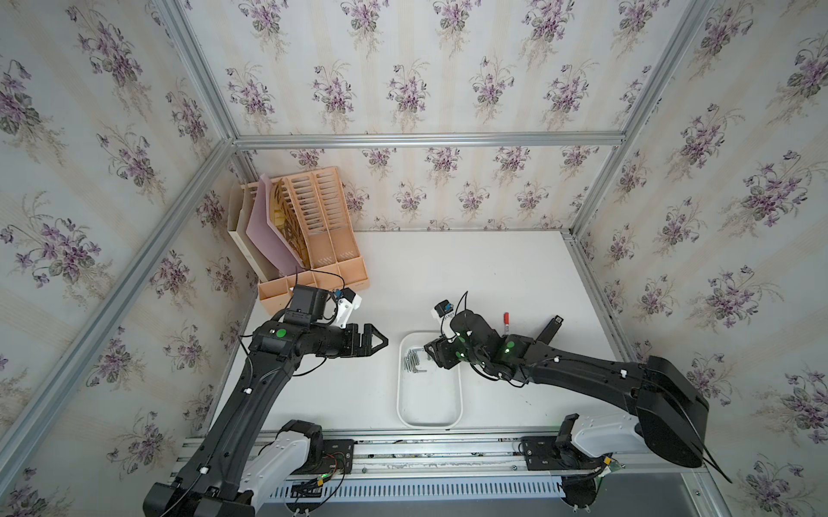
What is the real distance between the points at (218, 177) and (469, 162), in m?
0.75
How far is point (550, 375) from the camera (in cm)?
53.5
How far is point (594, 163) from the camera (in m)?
1.05
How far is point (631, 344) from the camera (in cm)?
98.4
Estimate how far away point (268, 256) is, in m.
0.90
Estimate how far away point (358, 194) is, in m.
1.16
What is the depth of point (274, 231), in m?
0.85
